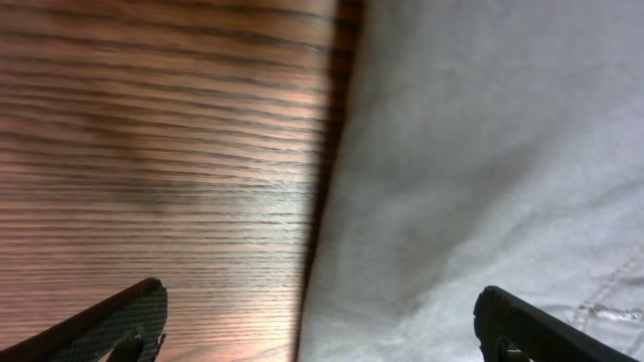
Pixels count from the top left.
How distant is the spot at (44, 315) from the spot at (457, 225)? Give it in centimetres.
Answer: Roughly 17.0 centimetres.
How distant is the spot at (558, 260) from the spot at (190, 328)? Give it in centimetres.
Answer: Roughly 17.5 centimetres.
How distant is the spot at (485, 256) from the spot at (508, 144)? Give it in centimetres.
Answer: Roughly 5.7 centimetres.
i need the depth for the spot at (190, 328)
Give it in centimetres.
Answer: Approximately 14.6 centimetres.
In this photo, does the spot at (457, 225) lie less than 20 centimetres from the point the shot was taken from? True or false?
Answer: true
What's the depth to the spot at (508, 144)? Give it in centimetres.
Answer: Roughly 11.5 centimetres.
